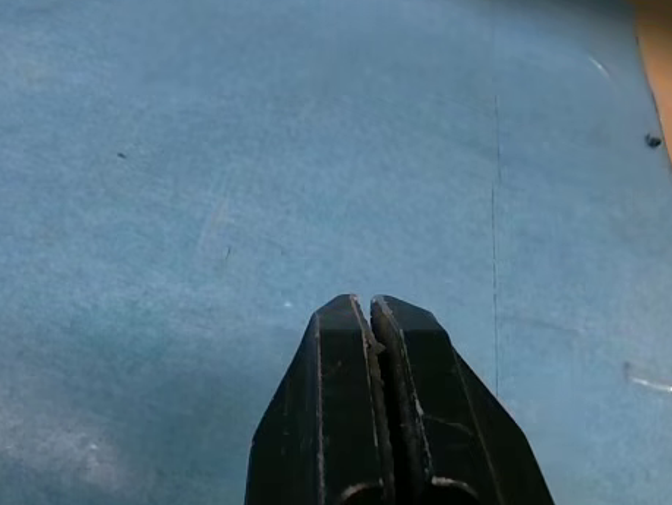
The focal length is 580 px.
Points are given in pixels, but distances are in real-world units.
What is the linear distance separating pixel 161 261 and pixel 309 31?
104 millimetres

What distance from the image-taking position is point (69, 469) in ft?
0.330

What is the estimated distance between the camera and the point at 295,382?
74mm

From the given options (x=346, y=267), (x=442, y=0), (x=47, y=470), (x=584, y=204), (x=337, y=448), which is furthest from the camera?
(x=442, y=0)

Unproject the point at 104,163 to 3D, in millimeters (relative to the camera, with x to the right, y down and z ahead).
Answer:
(-57, -22, 138)

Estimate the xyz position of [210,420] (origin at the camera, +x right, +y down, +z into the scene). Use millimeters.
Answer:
(-25, 34, 113)

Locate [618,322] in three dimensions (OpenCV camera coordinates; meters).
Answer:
(0.077, 0.019, 0.161)

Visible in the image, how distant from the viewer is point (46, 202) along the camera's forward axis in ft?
0.420

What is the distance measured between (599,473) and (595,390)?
0.069 feet

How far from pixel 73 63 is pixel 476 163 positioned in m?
0.120

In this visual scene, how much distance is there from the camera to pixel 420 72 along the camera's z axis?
19.8 centimetres

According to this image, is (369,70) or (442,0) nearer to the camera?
(369,70)

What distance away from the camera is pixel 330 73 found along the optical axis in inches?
7.20

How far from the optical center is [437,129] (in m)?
0.184

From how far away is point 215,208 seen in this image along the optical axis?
140 mm

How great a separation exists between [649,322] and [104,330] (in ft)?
0.468

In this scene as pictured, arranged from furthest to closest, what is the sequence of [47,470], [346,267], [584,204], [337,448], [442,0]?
[442,0] → [584,204] → [346,267] → [47,470] → [337,448]

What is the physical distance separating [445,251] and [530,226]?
0.032 m

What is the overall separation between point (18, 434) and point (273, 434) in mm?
62

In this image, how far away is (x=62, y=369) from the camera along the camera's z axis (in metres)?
0.109

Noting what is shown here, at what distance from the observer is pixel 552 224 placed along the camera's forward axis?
175 mm

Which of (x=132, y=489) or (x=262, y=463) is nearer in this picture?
(x=262, y=463)
